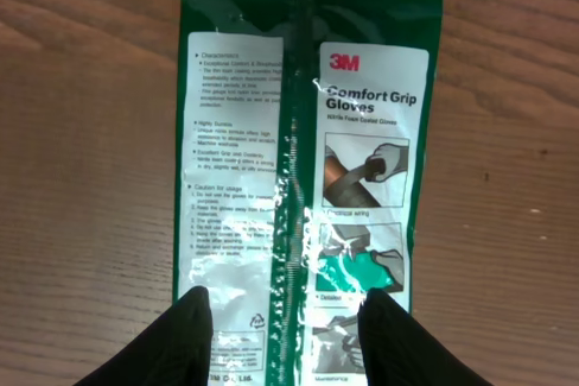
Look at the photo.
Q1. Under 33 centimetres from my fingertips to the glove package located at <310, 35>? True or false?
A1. True

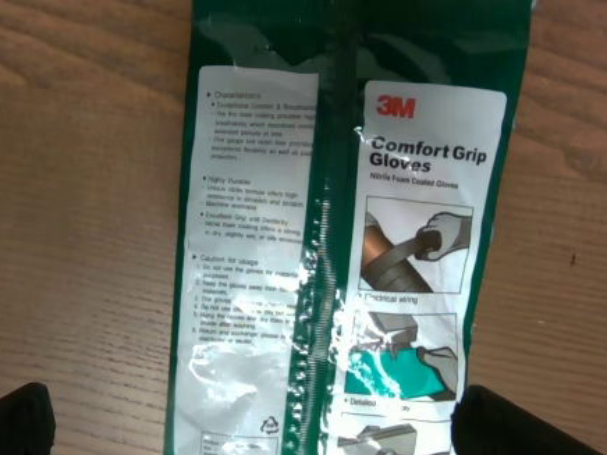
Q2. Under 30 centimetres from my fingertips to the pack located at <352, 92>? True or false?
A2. True

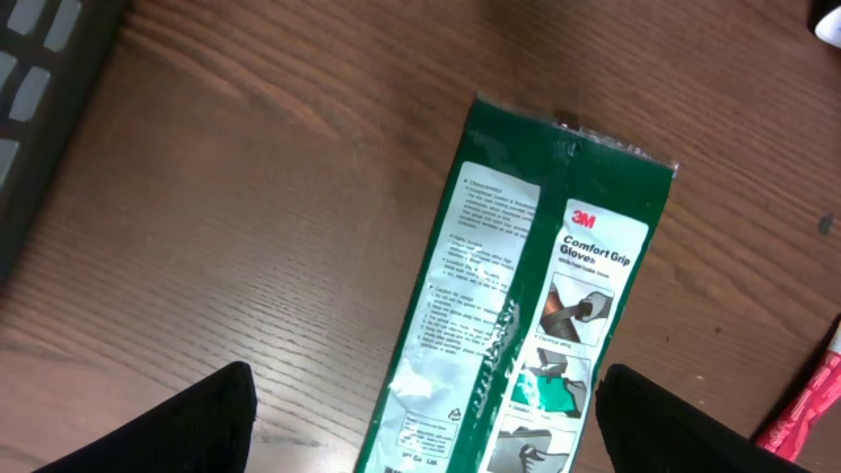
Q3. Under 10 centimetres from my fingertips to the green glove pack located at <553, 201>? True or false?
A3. False

